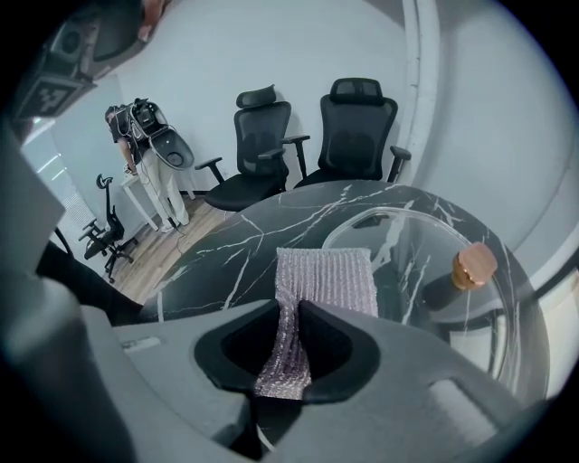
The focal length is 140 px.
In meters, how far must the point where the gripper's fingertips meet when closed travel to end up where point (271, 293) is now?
0.04

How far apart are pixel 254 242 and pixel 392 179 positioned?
83.4cm

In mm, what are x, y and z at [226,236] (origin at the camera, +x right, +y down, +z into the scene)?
(-104, 7, 206)

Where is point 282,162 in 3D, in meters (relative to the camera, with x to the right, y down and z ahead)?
(-0.066, -0.541, 0.983)

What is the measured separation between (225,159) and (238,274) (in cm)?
168.4

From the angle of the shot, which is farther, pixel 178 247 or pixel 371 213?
pixel 178 247

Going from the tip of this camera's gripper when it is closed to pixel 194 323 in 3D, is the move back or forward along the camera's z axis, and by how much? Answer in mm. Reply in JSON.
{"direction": "back", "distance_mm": 52}

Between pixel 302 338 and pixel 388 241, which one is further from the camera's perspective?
pixel 388 241

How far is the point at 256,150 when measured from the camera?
1036mm

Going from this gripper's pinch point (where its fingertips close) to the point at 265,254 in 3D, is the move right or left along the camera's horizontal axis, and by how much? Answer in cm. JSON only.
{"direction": "left", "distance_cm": 2.7}

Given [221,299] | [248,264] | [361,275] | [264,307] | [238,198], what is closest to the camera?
[264,307]

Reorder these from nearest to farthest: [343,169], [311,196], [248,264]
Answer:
[248,264]
[311,196]
[343,169]

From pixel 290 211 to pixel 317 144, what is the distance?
1.07 metres

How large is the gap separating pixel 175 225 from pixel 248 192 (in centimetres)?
132.8

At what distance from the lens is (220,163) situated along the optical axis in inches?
57.04

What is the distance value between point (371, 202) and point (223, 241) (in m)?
0.28

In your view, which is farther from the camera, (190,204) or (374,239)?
(190,204)

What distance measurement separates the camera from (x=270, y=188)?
0.89 m

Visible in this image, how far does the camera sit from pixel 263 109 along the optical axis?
0.85 m

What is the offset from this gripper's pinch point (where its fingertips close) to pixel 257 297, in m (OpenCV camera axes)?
(-0.029, 0.018, 0.029)

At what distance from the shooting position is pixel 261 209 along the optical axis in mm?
252

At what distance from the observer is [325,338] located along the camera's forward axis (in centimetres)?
6.9

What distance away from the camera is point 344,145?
0.86 meters

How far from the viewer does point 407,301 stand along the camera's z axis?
0.366 ft

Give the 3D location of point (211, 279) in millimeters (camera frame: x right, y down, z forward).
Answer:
(-102, 61, 153)

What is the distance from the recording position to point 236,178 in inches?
42.41

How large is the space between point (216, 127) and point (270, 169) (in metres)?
0.87
